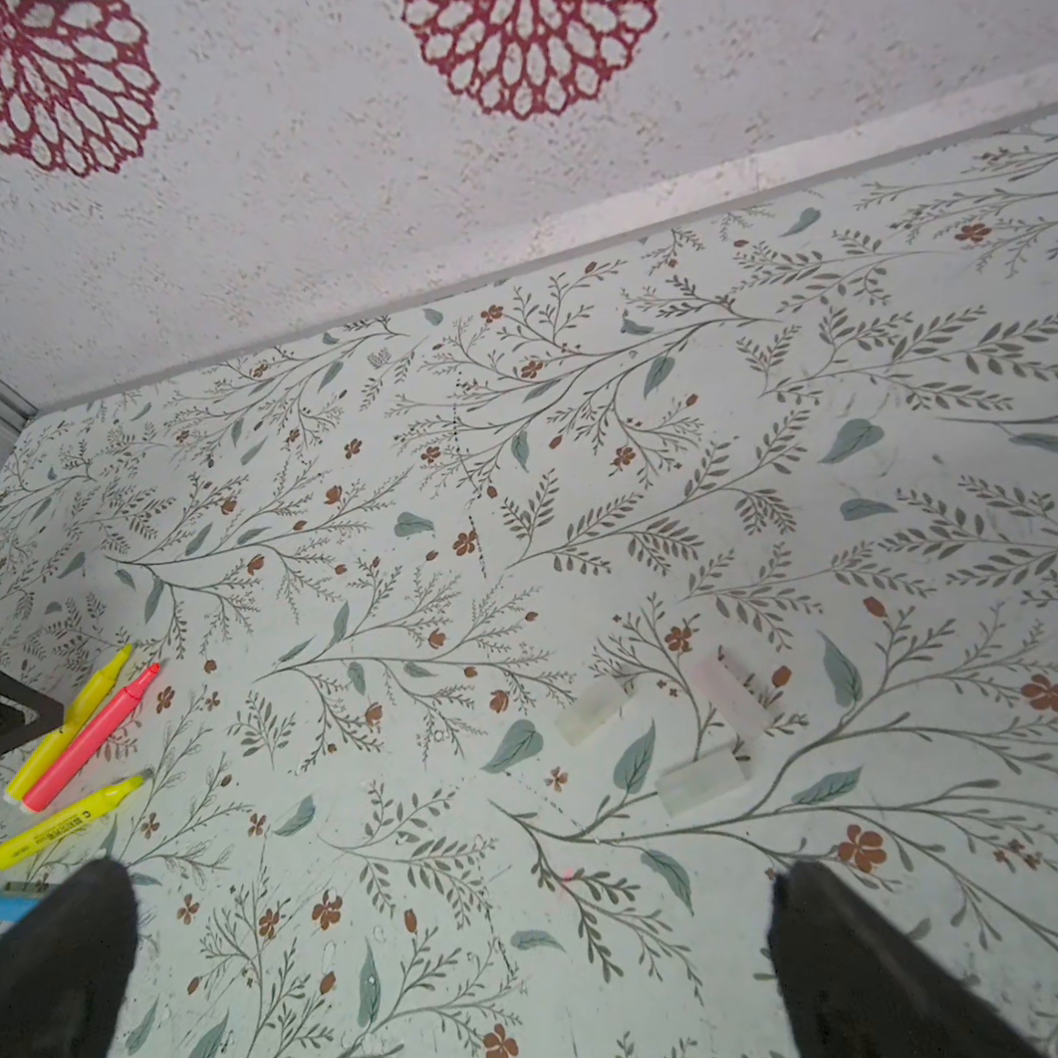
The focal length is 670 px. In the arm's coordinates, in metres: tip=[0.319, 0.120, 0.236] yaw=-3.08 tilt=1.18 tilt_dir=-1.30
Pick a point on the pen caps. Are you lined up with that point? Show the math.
Pen caps: at (703, 780)
Where the gripper would land, going straight down: (714, 1002)
Gap right in the image ≈ 0.014 m
Gap up in the image ≈ 0.072 m
Image right, in the arm's axes = (cos(yaw), sin(yaw)) = (cos(-3.08), sin(-3.08)) = (-0.998, -0.062)
Image up, in the arm's axes = (-sin(yaw), cos(yaw)) = (0.062, -0.998)
Move = gap right × image right + gap up × image up = 0.014 × (-0.998, -0.062) + 0.072 × (0.062, -0.998) = (-0.010, -0.073) m
New position = tip + move = (0.319, 0.120) + (-0.010, -0.073) = (0.309, 0.047) m
Length of the move = √((-0.010)² + (-0.073)²) = 0.074 m
Lined up (within 0.02 m)? 0.074 ≥ 0.02, so no
